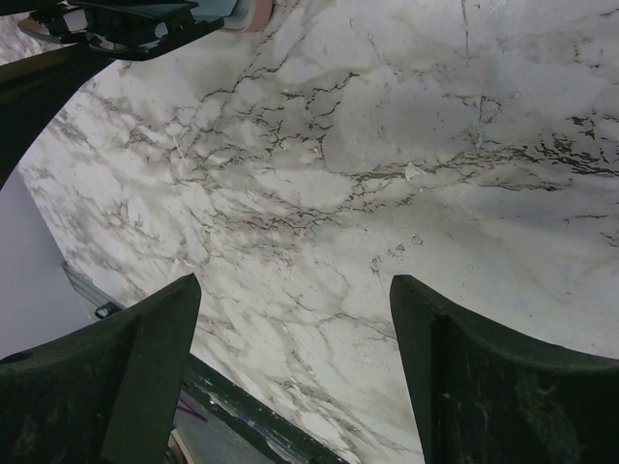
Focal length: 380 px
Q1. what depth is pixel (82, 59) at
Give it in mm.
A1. 178 mm.

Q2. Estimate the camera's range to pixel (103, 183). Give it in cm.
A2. 42.9 cm.

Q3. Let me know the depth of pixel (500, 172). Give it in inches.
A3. 6.0 in.

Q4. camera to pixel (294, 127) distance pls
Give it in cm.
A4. 21.1 cm.

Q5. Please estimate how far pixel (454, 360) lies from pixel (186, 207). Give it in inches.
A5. 11.3 in.

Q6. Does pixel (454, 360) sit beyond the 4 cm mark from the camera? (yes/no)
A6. Yes.

